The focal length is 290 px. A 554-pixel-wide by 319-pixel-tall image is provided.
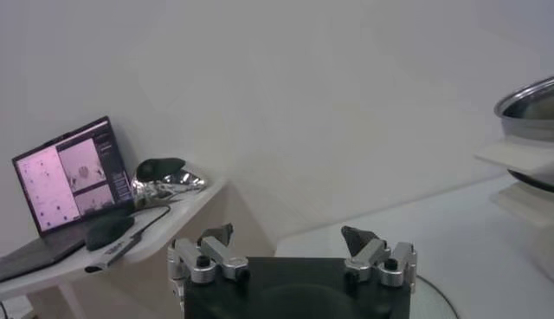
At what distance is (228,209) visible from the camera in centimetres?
77.1

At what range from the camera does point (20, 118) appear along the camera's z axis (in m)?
0.820

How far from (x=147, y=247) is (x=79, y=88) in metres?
0.582

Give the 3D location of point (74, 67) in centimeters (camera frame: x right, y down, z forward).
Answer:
(-54.5, -24.9, 75.1)

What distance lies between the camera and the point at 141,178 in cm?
68.9

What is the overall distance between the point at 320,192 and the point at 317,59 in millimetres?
314

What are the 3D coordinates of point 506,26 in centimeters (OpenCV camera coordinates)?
(45.5, -26.7, 56.2)

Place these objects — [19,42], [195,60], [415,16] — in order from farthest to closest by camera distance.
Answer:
[19,42] → [195,60] → [415,16]

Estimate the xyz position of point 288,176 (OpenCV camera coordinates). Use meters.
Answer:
(0.026, 0.039, 0.717)

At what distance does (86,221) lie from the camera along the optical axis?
2.586 ft

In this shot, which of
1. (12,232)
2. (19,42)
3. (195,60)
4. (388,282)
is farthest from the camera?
(12,232)

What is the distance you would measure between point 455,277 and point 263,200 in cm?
45.1

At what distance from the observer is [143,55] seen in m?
0.709

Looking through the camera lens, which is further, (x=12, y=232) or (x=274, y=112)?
(x=12, y=232)

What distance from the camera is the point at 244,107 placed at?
694 millimetres

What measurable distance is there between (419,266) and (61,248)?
684 mm

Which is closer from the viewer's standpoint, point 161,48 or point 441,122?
point 441,122

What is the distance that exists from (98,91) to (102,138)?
4.93 inches

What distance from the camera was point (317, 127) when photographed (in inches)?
26.59

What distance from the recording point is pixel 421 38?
0.593 meters

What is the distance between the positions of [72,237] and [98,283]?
343mm

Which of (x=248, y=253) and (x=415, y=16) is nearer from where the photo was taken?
(x=415, y=16)

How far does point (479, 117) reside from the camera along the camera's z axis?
607 millimetres
